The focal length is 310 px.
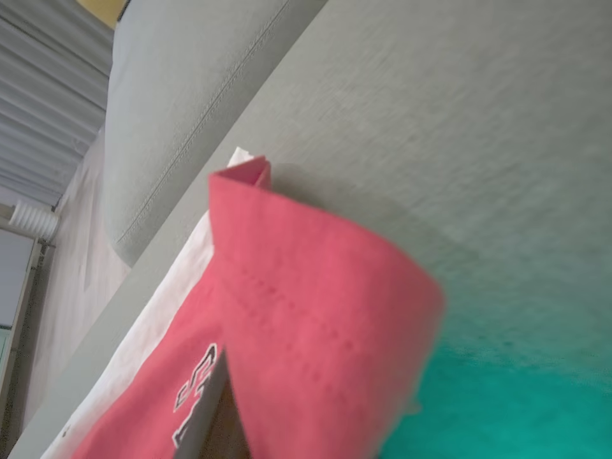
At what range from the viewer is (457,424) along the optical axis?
2.95 inches

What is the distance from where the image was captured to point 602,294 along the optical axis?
0.071 metres

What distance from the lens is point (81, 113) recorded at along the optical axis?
9.798ft

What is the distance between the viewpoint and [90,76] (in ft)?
9.384

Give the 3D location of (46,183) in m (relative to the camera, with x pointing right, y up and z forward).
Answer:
(-2.823, 0.511, 3.183)

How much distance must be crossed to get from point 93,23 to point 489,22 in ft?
11.932

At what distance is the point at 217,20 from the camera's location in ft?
1.406

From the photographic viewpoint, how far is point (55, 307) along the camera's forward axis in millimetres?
1840

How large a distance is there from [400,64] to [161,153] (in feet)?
1.222

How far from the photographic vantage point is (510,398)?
7.2cm

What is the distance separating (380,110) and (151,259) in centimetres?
20.1

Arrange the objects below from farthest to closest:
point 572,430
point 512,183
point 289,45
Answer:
1. point 289,45
2. point 512,183
3. point 572,430

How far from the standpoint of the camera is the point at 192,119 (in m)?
0.408

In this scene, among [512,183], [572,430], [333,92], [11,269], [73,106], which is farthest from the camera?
[73,106]

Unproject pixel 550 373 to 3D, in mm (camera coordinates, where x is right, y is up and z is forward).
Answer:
(54, -32, 70)

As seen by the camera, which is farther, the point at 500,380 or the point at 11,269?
the point at 11,269

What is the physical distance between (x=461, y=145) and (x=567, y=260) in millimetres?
46

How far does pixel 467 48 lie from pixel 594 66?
41mm

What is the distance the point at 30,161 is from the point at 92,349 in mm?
3893

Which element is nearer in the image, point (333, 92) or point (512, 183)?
point (512, 183)

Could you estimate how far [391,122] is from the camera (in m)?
0.129

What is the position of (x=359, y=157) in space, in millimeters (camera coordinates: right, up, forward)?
(21, 28, 131)

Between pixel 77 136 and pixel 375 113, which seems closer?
pixel 375 113
